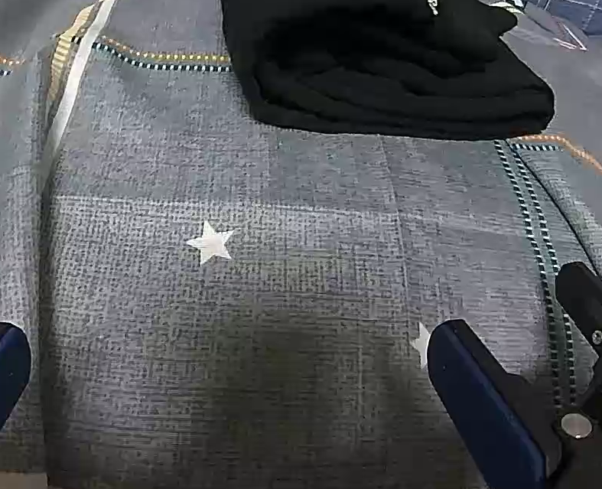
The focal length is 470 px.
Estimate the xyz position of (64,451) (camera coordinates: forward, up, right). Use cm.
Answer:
(12.1, -6.6, -6.9)

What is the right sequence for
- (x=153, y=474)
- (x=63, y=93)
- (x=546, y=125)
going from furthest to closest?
(x=546, y=125)
(x=63, y=93)
(x=153, y=474)

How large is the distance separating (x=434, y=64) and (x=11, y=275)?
202 millimetres

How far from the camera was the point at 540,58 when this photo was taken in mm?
308

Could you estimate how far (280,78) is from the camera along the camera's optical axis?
0.19m

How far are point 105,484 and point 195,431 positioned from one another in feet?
0.11

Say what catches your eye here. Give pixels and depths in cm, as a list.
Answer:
- grey patterned bedspread (252, 314): 15.8 cm

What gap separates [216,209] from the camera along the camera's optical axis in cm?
17.4

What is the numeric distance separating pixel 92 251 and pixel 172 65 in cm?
11.1

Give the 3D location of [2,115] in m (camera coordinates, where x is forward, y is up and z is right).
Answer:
(0.166, 0.053, -0.126)

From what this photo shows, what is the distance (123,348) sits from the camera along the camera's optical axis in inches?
5.58

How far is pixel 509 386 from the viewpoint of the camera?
0.286 feet

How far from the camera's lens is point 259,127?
0.20m

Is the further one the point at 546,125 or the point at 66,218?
the point at 546,125

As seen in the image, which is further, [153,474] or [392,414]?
[392,414]

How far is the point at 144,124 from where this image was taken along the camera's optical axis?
18.8 centimetres

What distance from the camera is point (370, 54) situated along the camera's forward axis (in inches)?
7.90

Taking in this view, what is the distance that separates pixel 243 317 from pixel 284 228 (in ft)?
0.13
